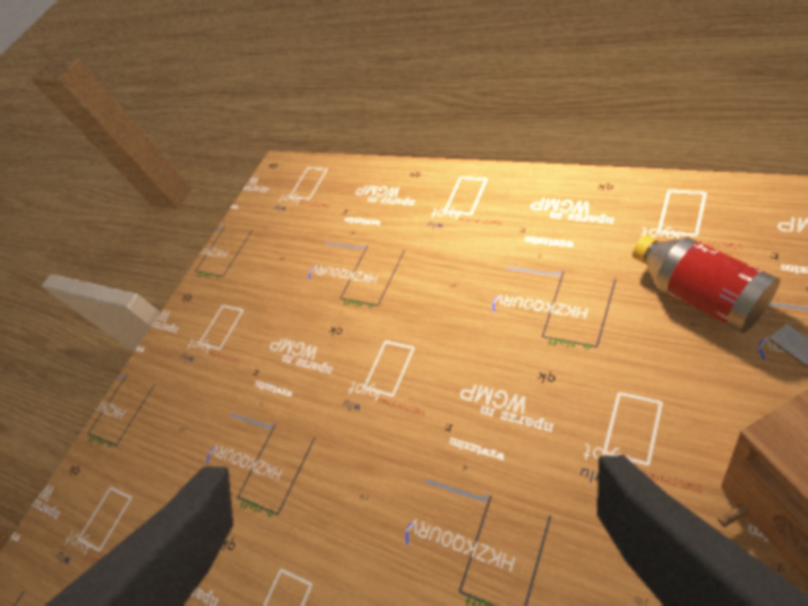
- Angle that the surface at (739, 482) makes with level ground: 90°
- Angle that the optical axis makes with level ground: 51°
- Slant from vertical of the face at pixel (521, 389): 90°
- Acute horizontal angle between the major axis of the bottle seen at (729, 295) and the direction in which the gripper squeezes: 49°
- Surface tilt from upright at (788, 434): 90°
